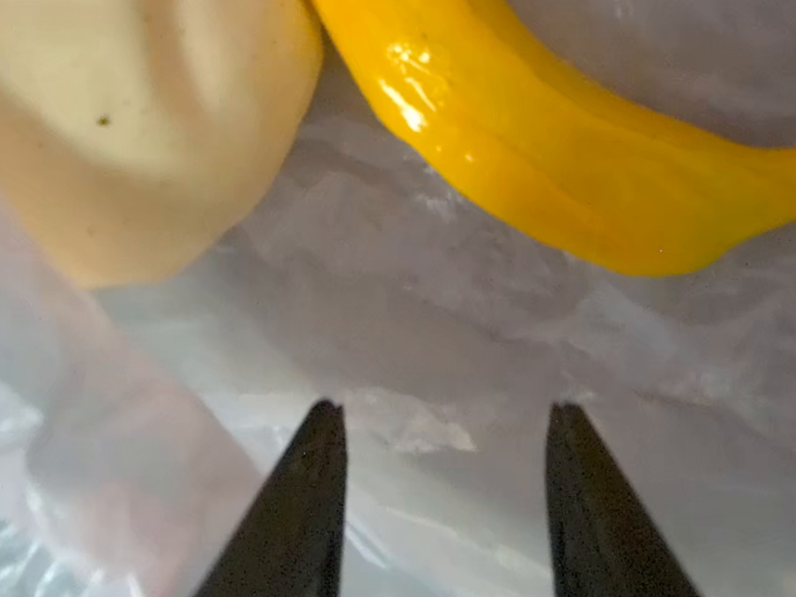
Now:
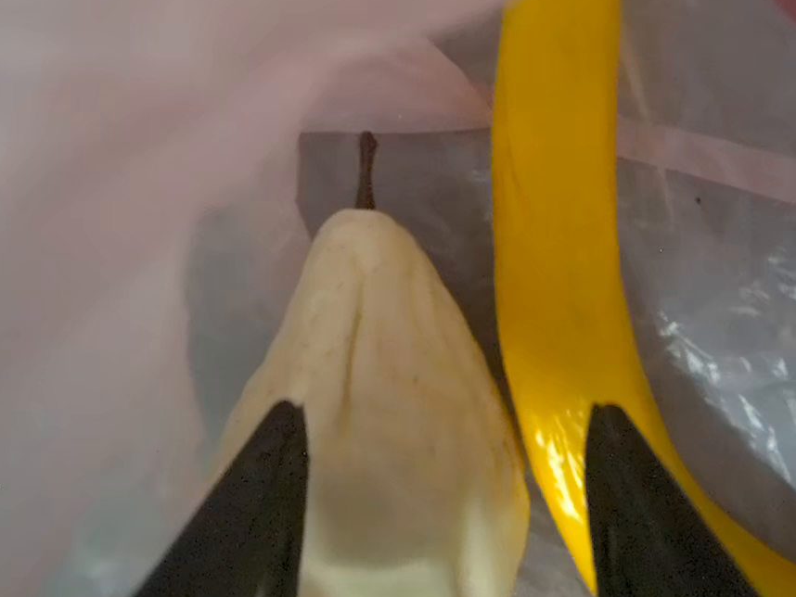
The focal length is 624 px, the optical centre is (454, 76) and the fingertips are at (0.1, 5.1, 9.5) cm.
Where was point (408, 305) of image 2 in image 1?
out of view
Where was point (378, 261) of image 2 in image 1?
out of view
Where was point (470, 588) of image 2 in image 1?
[187, 45]
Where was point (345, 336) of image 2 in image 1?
out of view
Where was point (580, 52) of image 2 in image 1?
out of view
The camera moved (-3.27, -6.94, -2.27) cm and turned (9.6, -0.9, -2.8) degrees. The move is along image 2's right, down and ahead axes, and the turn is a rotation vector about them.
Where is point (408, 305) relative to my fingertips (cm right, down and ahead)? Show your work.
Match in image 1: out of view, so can't triangulate
Depth by eye ≈ 12.0 cm
Right of the camera ≈ -0.9 cm
Down from the camera ≈ 4.1 cm
Offset = (right, down, depth) − fingertips = (-0.9, 4.1, 12.0) − (0.1, 5.1, 9.5) = (-1.0, -1.0, 2.5) cm
Between the fingers? no
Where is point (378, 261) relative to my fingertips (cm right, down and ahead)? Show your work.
Match in image 1: out of view, so can't triangulate
Depth by eye ≈ 12.2 cm
Right of the camera ≈ -1.5 cm
Down from the camera ≈ 3.4 cm
Offset = (right, down, depth) − fingertips = (-1.5, 3.4, 12.2) − (0.1, 5.1, 9.5) = (-1.6, -1.7, 2.7) cm
Between the fingers? no
